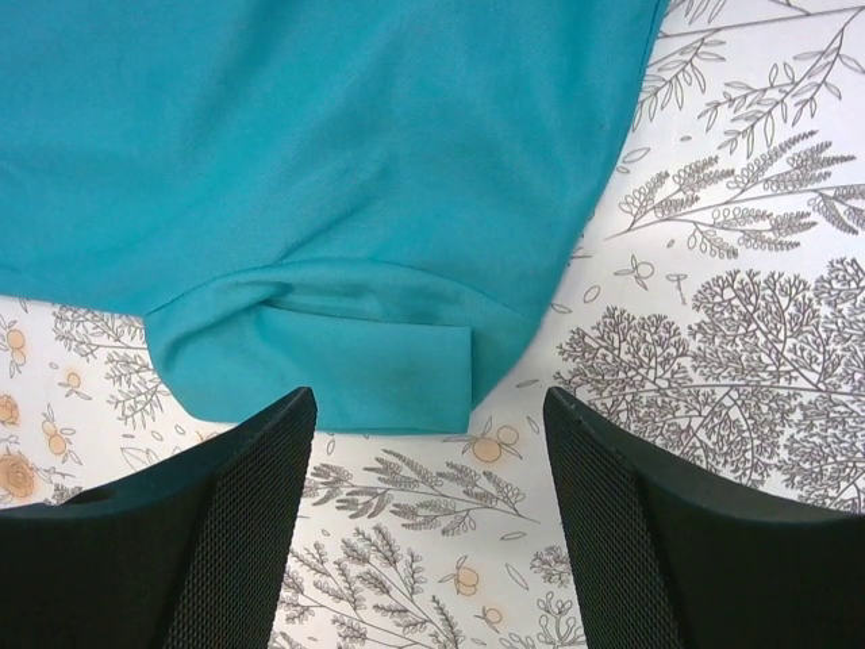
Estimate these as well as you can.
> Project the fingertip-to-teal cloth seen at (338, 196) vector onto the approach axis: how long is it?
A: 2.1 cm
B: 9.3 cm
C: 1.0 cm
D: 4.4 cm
B
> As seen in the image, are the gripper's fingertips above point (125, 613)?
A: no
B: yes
B
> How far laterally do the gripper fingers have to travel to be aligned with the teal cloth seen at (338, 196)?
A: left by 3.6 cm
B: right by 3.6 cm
A
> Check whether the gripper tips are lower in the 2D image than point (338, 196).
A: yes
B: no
A
